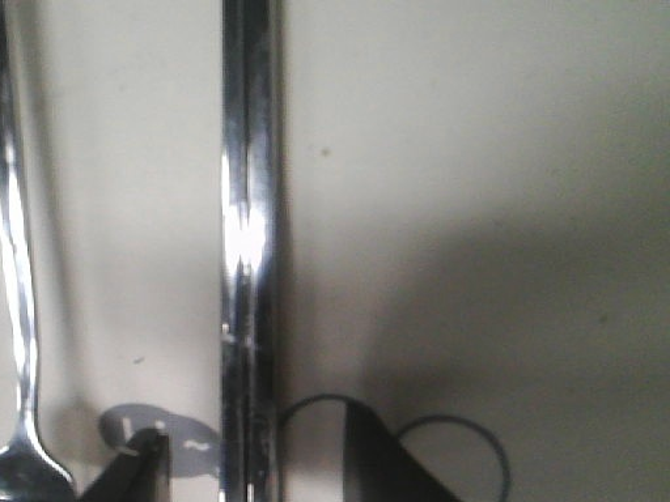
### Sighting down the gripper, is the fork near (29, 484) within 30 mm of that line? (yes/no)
No.

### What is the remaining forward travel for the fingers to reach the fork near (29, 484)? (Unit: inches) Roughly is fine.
Around 1 in to go.

